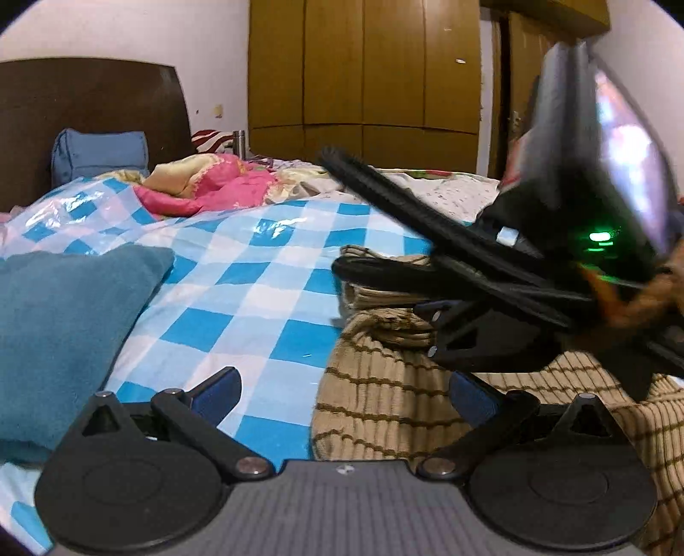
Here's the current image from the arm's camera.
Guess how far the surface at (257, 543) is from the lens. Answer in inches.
1.5 in
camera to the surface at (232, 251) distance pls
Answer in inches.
16.4 in
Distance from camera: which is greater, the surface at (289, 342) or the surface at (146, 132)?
the surface at (146, 132)
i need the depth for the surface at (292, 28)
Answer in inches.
62.9 in
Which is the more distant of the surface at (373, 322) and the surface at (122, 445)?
the surface at (373, 322)
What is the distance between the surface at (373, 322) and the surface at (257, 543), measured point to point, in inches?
7.8 in
